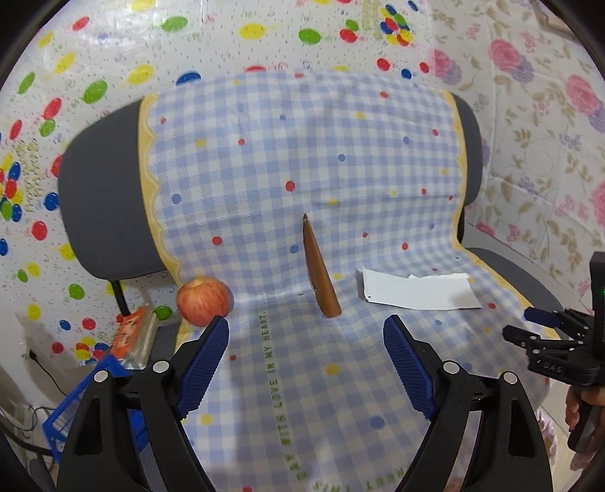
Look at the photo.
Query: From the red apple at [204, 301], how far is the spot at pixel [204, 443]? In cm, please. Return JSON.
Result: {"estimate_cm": 18.9}
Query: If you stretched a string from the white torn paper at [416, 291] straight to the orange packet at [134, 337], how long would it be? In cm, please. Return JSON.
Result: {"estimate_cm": 43.6}
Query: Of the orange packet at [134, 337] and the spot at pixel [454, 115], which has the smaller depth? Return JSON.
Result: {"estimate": "orange packet at [134, 337]"}
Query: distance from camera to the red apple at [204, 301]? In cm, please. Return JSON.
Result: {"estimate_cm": 29.9}
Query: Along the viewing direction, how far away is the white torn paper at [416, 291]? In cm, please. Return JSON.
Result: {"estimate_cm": 33.9}
